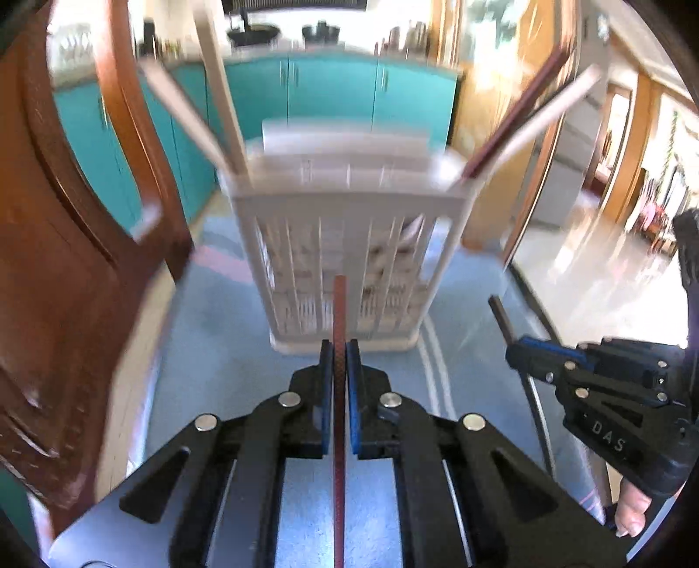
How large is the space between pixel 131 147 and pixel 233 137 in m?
0.18

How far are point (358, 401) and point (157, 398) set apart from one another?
17.6 cm

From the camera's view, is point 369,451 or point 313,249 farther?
point 313,249

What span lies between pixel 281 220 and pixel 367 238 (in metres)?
0.05

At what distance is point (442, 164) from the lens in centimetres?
17.1

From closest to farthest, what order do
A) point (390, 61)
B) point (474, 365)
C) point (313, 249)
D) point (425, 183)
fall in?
point (425, 183)
point (313, 249)
point (474, 365)
point (390, 61)

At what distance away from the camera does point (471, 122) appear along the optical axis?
3.341 ft

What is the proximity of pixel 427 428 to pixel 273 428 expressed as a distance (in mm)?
43

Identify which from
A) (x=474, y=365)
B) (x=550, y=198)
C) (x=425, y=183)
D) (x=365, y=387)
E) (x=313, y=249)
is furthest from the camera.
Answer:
(x=550, y=198)

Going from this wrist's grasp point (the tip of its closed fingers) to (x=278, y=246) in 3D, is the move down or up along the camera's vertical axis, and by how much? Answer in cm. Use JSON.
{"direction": "up", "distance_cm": 5.4}

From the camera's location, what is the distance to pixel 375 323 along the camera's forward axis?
0.20m

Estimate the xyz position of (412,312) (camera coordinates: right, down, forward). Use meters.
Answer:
(0.056, 0.023, 0.198)

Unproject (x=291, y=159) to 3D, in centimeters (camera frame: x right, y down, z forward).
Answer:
(-3.3, -8.7, 17.5)

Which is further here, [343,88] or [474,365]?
[343,88]

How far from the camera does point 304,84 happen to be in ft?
3.37

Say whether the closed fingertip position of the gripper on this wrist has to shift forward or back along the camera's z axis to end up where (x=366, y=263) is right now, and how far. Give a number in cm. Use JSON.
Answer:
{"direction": "forward", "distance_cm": 2.8}

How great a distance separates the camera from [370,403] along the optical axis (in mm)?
82

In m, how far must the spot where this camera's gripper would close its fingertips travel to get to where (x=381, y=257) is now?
0.06

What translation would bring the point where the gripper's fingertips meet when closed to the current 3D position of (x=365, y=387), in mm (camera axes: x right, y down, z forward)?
(10, 2, -41)

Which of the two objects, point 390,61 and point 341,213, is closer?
point 341,213

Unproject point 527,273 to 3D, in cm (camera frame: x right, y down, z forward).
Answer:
(92.6, -4.3, 108.8)

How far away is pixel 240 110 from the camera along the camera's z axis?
42.54 inches

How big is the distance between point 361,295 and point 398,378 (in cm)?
8.6

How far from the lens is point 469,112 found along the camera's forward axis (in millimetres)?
1020

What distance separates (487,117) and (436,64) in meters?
0.41

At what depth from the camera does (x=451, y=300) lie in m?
0.27

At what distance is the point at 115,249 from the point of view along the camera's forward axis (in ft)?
0.49
